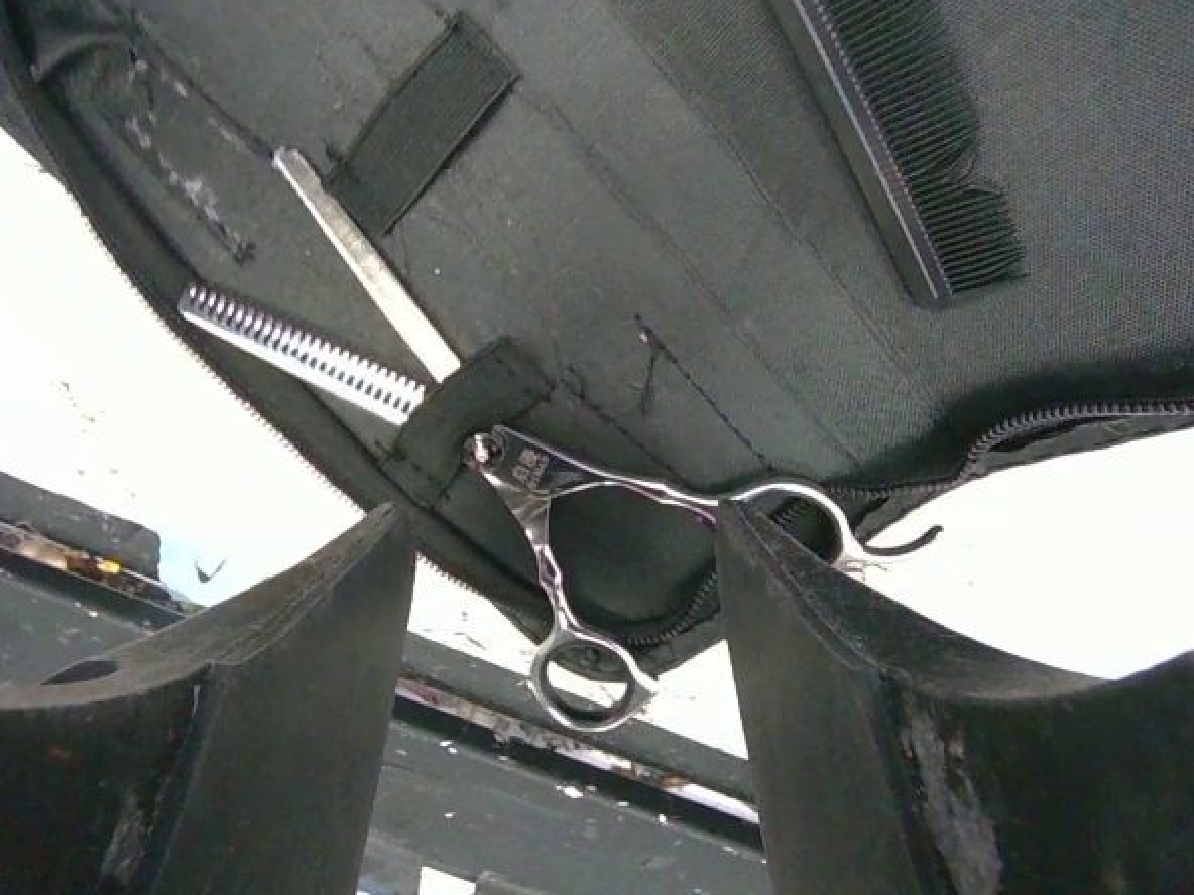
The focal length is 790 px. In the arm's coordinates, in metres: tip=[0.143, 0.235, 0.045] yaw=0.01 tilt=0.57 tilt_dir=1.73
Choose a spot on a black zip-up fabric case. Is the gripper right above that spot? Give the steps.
Black zip-up fabric case: pixel (563, 119)
Spot straight below the gripper: (578, 466)
Error right in the image ≈ -0.002 m
Error up in the image ≈ 0.072 m
Image right, in the arm's axes = (cos(yaw), sin(yaw)) = (cos(0.01), sin(0.01)) = (1.000, 0.010)
Image up, in the arm's axes = (-sin(yaw), cos(yaw)) = (-0.010, 1.000)
Move = error right × image right + error up × image up = -0.002 × (1.000, 0.010) + 0.072 × (-0.010, 1.000) = (-0.003, 0.072) m
Target = tip + move = (0.143, 0.235) + (-0.003, 0.072) = (0.140, 0.307) m
Length of the move = √((-0.003)² + 0.072²) = 0.072 m
Lined up (within 0.02 m)? 0.072 ≥ 0.02, so no
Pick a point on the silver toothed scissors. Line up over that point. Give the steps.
Silver toothed scissors: pixel (523, 470)
Spot straight below the gripper: (578, 466)
Error right in the image ≈ -0.012 m
Error up in the image ≈ -0.001 m
Image right, in the arm's axes = (cos(yaw), sin(yaw)) = (cos(0.01), sin(0.01)) = (1.000, 0.010)
Image up, in the arm's axes = (-sin(yaw), cos(yaw)) = (-0.010, 1.000)
Move = error right × image right + error up × image up = -0.012 × (1.000, 0.010) + (-0.001) × (-0.010, 1.000) = (-0.012, -0.001) m
Target = tip + move = (0.143, 0.235) + (-0.012, -0.001) = (0.131, 0.234) m
Length of the move = √((-0.012)² + (-0.001)²) = 0.012 m
Already lined up (within 0.02 m)? 0.012 < 0.02, so yes
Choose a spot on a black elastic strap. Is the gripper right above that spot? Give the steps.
Black elastic strap: pixel (448, 93)
Spot straight below the gripper: (578, 466)
Error right in the image ≈ -0.025 m
Error up in the image ≈ 0.077 m
Image right, in the arm's axes = (cos(yaw), sin(yaw)) = (cos(0.01), sin(0.01)) = (1.000, 0.010)
Image up, in the arm's axes = (-sin(yaw), cos(yaw)) = (-0.010, 1.000)
Move = error right × image right + error up × image up = -0.025 × (1.000, 0.010) + 0.077 × (-0.010, 1.000) = (-0.026, 0.077) m
Target = tip + move = (0.143, 0.235) + (-0.026, 0.077) = (0.117, 0.312) m
Length of the move = √((-0.026)² + 0.077²) = 0.081 m
Lined up (within 0.02 m)? 0.081 ≥ 0.02, so no
